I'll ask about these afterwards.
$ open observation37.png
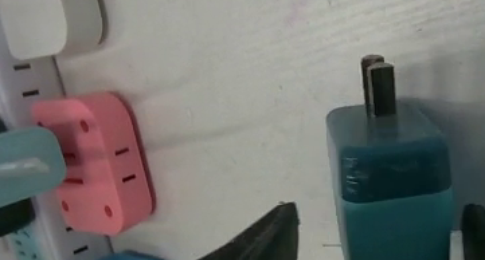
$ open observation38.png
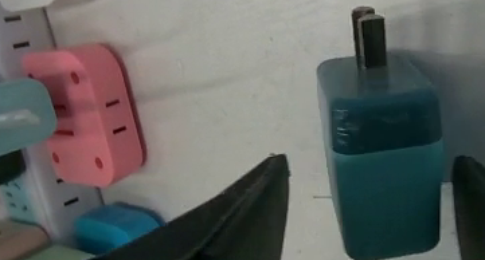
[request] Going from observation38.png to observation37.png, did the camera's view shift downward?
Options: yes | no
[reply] no
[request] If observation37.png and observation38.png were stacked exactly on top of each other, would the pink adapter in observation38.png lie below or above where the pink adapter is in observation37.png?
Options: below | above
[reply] above
